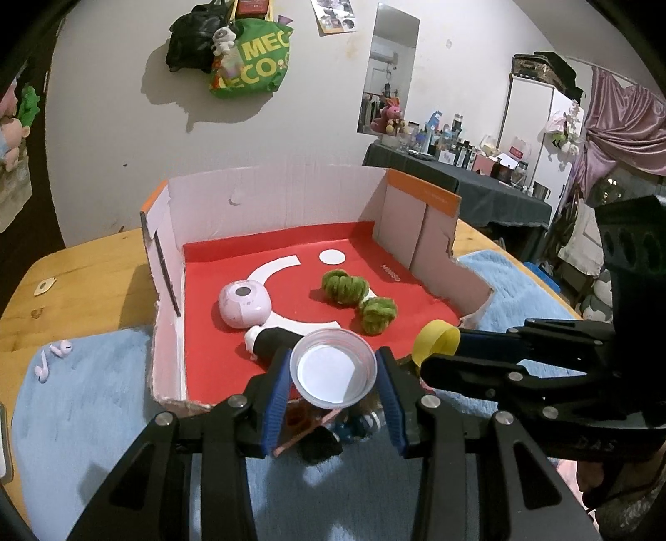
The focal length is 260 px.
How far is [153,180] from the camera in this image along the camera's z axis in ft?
3.077

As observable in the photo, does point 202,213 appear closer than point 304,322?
No

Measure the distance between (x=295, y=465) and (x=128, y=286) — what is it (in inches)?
10.87

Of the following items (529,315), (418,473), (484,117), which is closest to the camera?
(418,473)

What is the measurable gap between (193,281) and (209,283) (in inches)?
0.81

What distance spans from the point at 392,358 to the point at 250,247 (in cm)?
24.2

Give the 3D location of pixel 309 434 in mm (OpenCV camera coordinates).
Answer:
(-15, 90, 140)

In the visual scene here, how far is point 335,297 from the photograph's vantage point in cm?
24.6

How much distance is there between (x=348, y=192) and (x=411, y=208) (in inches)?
3.27

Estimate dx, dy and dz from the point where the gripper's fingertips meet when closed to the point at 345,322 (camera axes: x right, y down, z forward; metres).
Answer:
(0.011, -0.005, 0.099)

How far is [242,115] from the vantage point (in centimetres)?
93.9

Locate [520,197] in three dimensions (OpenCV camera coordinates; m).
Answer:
(0.995, -0.486, 1.025)

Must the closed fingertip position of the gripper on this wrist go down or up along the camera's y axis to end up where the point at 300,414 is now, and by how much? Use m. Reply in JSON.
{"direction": "down", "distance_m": 0.047}

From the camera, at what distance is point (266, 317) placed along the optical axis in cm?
21.3

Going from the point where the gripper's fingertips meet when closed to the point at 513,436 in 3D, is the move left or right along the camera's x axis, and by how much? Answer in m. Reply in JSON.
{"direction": "right", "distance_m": 0.055}

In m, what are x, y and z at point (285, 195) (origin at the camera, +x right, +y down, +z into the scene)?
(-0.057, -0.110, 0.284)

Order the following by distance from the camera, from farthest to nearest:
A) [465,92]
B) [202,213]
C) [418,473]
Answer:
[465,92] > [202,213] > [418,473]

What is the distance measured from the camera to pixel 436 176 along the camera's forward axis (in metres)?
0.904

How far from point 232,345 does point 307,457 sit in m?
0.108

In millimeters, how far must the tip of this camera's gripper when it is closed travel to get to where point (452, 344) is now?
68

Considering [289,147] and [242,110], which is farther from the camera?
[289,147]

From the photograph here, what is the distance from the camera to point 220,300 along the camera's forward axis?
0.205 m

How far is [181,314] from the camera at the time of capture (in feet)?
0.695

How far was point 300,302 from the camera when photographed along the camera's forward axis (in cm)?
24.6

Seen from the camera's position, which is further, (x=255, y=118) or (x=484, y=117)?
(x=484, y=117)

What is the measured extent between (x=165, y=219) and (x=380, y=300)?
0.217m

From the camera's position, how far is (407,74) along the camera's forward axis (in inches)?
40.59
